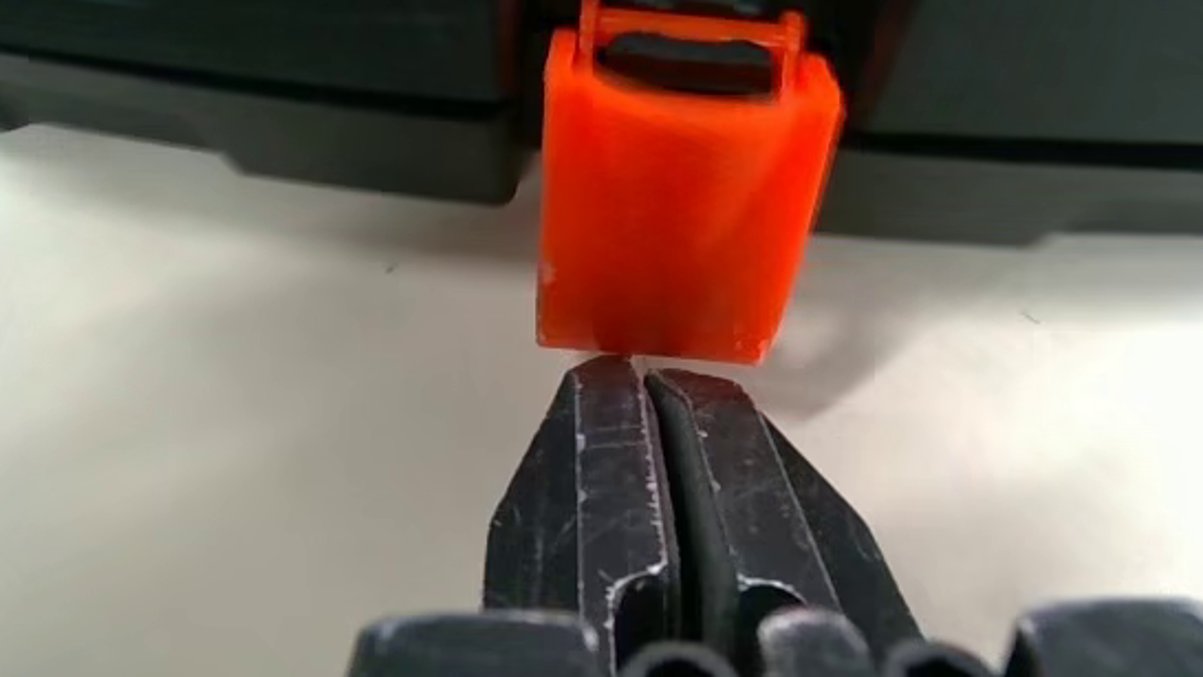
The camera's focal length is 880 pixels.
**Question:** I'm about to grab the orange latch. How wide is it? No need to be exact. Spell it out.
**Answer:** Twenty-eight millimetres.

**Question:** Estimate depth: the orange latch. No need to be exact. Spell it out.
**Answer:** Eighty-five millimetres.

